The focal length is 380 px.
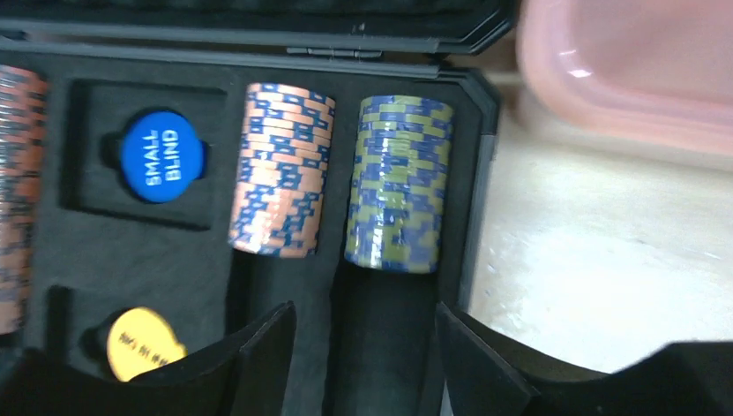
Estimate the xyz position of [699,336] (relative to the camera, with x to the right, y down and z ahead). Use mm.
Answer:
(166, 64, 186)

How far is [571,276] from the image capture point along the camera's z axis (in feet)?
0.648

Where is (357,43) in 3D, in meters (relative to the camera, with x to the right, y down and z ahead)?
(-0.004, -0.070, 0.164)

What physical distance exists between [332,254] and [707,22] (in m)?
0.204

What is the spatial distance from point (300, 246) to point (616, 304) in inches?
6.42

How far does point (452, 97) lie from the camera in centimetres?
15.9

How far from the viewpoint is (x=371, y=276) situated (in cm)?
18.2

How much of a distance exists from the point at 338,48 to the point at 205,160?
9.0 centimetres

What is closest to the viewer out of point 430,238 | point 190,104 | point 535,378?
point 535,378

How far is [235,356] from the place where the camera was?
84 mm

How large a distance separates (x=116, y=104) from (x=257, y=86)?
0.328 ft

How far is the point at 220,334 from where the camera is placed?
0.589 feet

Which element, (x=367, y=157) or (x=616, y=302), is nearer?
(x=367, y=157)

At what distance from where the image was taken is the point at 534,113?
0.652 feet

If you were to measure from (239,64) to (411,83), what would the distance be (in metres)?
0.079

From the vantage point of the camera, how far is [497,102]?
0.516 feet

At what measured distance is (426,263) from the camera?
0.154m

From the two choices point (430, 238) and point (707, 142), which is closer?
point (707, 142)

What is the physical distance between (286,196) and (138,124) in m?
0.111

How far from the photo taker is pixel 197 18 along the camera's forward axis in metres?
0.182

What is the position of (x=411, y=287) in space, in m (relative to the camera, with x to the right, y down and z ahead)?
(0.021, 0.037, 0.179)

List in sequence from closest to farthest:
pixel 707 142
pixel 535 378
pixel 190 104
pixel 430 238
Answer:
pixel 535 378 → pixel 707 142 → pixel 430 238 → pixel 190 104

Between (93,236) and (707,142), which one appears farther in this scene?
(93,236)
